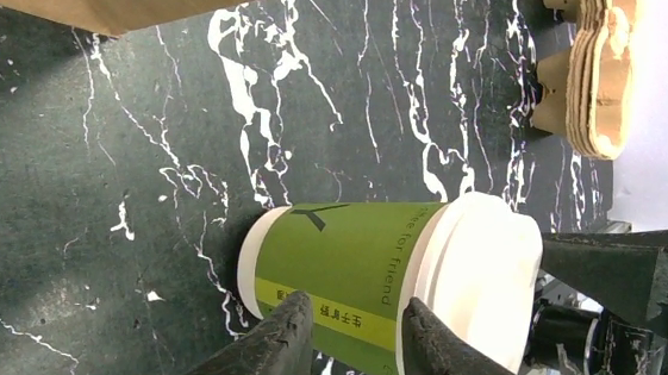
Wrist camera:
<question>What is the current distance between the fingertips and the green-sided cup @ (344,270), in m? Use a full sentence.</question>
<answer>The distance from the fingertips to the green-sided cup @ (344,270) is 0.050 m.</answer>
